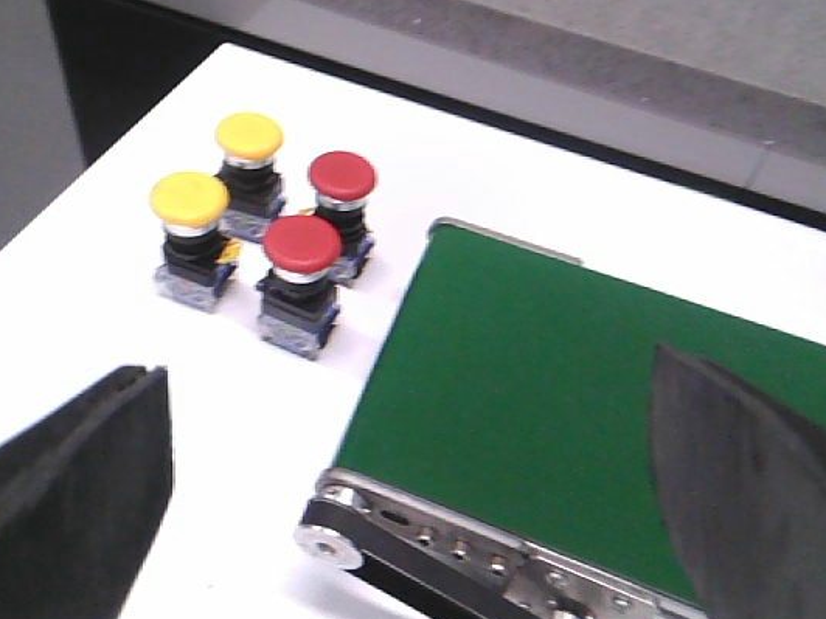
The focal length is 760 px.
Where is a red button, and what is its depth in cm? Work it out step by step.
Position in the image: (343, 176)
Edges: (309, 176), (374, 176)
Apparent span = 374 - 309 = 65 px
Real span ≈ 3.5 cm
Depth = focal length · real span / apparent span = 760 · 3.5 / 65 = 40.9 cm
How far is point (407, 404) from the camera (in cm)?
32.4
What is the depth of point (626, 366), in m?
0.353
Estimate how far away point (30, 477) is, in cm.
7.6
